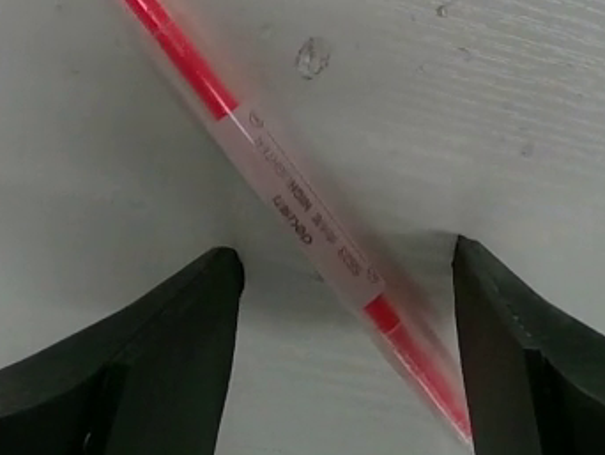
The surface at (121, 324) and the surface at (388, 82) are 68 mm apart.
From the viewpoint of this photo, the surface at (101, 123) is 146 mm away.
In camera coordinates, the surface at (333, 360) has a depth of 164 mm.
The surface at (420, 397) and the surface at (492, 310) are 70 mm apart.
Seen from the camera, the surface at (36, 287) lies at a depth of 165 mm.
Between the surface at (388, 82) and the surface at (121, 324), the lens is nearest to the surface at (121, 324).
